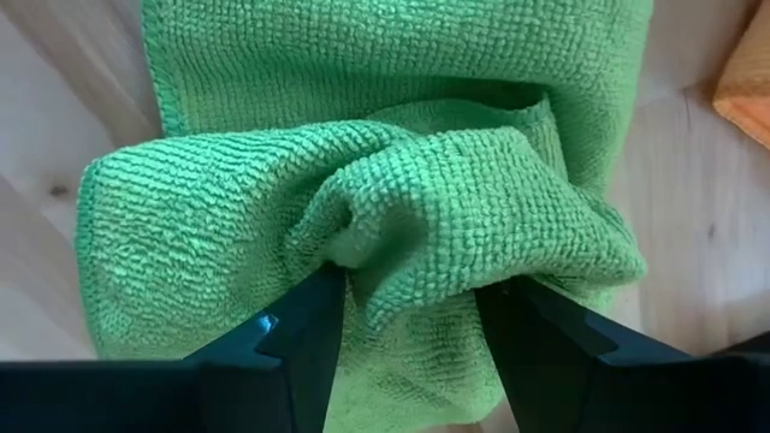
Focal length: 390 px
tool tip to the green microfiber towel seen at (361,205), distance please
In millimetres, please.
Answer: 38 millimetres
